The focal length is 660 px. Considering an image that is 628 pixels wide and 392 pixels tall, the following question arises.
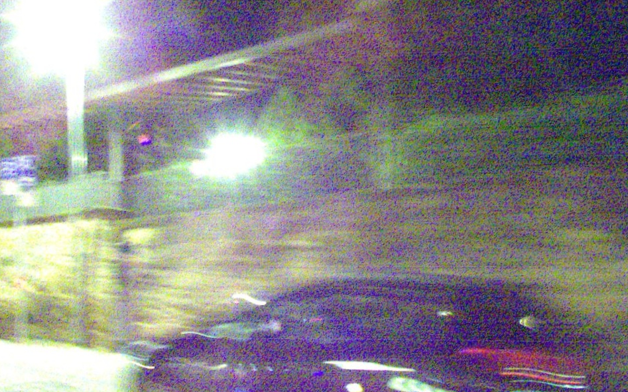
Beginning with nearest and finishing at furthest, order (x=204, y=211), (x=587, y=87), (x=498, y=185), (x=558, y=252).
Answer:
(x=558, y=252)
(x=498, y=185)
(x=587, y=87)
(x=204, y=211)

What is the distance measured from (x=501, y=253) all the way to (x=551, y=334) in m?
3.99

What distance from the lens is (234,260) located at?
10.3 m

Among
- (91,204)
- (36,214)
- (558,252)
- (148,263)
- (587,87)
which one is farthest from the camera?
(36,214)

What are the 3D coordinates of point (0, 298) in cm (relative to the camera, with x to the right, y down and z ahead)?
(-675, 212, 1343)

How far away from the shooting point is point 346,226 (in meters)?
9.32

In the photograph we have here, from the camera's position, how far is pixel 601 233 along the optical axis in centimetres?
761

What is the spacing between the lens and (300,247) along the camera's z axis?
9659mm

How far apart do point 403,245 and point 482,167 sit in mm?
1938

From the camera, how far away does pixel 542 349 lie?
13.5 ft

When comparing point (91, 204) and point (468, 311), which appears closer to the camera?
point (468, 311)

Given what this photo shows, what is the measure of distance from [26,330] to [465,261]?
9119mm

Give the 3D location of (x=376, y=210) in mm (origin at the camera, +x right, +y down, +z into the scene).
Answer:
(823, 196, 9125)

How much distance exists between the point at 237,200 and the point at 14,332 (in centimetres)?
553

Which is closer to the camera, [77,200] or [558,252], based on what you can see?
[558,252]

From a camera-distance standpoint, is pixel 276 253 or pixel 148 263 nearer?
pixel 276 253

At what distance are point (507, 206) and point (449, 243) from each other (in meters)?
0.80

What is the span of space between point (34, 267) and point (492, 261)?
9242 mm

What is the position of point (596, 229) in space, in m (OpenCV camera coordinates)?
(3.03, 0.37, 7.65)

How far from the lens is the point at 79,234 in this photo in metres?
11.9

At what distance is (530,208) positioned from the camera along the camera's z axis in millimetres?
8056

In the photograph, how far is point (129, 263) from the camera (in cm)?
1075

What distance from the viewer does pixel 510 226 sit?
8.13 meters
